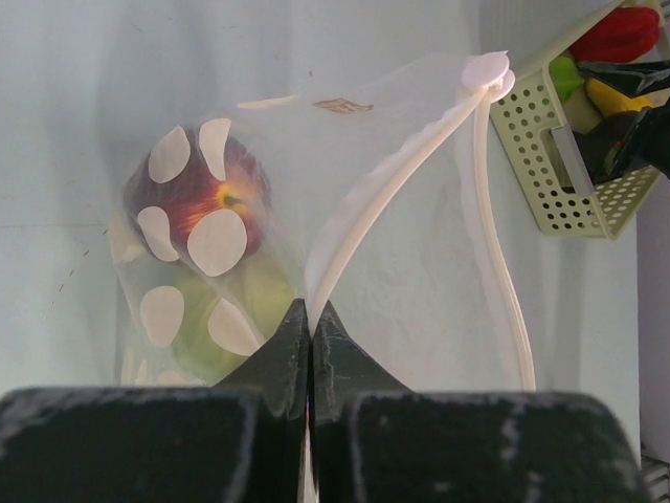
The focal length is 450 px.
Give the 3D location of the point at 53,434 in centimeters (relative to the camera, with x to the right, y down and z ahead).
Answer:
(-2.0, 1.3, 3.1)

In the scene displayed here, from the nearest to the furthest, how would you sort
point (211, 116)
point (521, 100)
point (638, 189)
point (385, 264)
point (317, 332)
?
point (317, 332), point (211, 116), point (385, 264), point (521, 100), point (638, 189)

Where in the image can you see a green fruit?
(262,299)

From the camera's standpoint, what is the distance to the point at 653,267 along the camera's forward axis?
73.8 centimetres

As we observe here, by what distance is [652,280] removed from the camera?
740 millimetres

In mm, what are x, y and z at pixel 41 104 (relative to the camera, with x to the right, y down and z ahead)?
(-187, -94, 278)

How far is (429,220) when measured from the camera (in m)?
0.454

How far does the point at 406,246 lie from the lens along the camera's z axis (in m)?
0.439

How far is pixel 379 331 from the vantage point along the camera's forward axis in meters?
0.420

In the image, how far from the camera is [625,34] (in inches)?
22.00

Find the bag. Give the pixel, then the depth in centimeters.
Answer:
(417,263), 44.4 centimeters

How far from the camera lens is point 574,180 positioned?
0.473 m

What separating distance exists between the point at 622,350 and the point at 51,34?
0.767m

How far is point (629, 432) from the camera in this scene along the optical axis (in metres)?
0.670

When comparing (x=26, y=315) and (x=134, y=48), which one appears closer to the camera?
(x=26, y=315)

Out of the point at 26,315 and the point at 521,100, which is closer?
the point at 26,315

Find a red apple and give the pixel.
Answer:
(228, 193)

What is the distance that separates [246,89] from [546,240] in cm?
41.5

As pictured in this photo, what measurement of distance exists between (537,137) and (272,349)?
47.1cm

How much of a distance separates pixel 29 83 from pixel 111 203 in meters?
0.088
